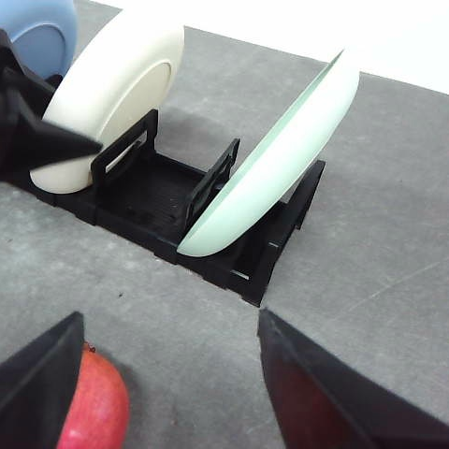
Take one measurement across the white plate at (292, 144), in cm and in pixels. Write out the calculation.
Real span ≈ 15.9 cm
Opposite edges: (199, 255), (356, 68)
Span in the image = √((356 - 199)² + (255 - 68)²) = 244 px
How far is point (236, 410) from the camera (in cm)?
30.1
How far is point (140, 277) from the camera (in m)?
0.377
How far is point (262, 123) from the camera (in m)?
0.550
